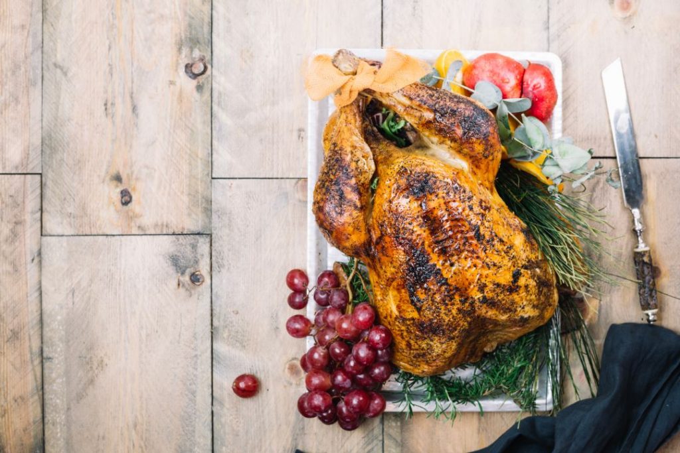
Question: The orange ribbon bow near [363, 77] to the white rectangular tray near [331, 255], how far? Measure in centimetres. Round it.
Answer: 20 centimetres

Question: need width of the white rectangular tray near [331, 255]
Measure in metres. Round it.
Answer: 0.29 metres

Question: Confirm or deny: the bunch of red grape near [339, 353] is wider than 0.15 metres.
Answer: No

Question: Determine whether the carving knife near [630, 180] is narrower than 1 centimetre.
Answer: No

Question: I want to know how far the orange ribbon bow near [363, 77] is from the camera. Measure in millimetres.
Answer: 730 millimetres

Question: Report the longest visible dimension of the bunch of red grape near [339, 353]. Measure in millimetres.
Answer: 161 millimetres

